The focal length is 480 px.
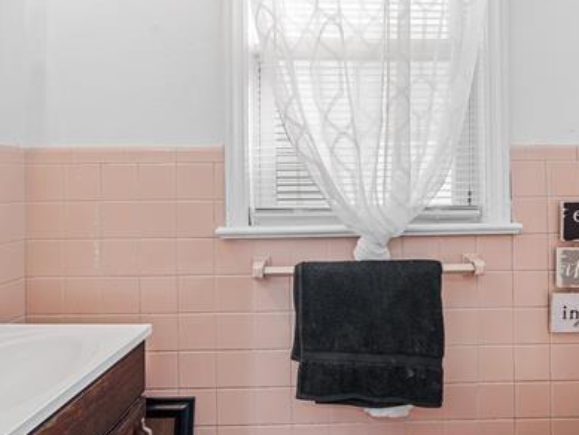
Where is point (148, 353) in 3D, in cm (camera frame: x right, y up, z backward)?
(-40, -39, -147)

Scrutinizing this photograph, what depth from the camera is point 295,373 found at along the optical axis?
4.74ft

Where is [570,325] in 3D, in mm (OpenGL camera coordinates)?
(834, -319, -1380)

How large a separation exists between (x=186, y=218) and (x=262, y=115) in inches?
14.9

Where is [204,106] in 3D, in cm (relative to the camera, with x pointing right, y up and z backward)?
(-25, 33, -143)

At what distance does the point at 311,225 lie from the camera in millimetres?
1435

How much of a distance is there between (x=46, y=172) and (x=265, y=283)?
0.71 m

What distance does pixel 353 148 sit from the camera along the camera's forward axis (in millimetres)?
1275

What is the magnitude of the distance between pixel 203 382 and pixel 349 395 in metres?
0.44

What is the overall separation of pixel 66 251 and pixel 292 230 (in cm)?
66

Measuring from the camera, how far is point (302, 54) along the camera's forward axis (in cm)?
127

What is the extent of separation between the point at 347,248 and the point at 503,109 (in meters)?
0.62

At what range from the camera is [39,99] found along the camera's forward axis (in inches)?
57.0

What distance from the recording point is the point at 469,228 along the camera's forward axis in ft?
4.49

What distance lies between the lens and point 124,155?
1443 millimetres

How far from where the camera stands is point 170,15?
4.65 feet

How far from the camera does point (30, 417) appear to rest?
2.63 ft

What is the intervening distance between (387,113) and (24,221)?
3.55ft
